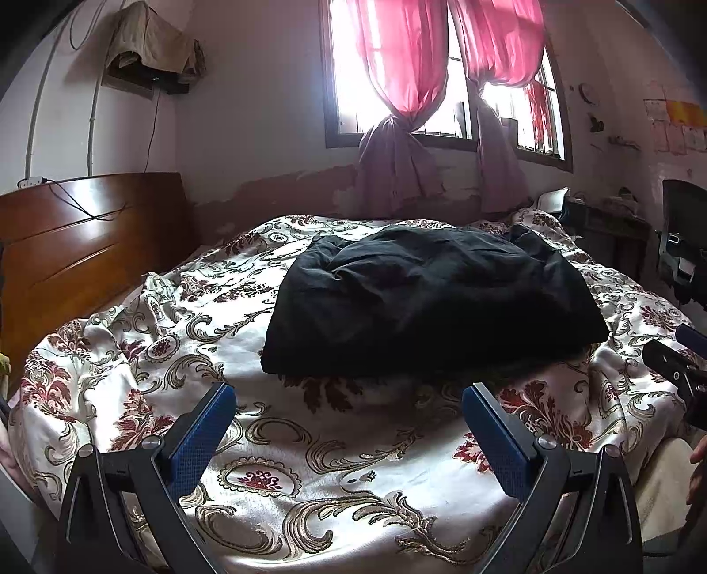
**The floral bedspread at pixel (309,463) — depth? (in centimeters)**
approx. 23.2 centimeters

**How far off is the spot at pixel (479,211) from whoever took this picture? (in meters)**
approx. 1.434 meters

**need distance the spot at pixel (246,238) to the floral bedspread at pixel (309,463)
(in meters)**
approx. 0.964 meters

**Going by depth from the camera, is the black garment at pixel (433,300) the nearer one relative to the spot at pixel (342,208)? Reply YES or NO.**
YES

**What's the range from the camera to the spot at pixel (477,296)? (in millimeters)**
approx. 296 millimeters

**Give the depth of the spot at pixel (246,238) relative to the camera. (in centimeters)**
approx. 101.7 centimeters

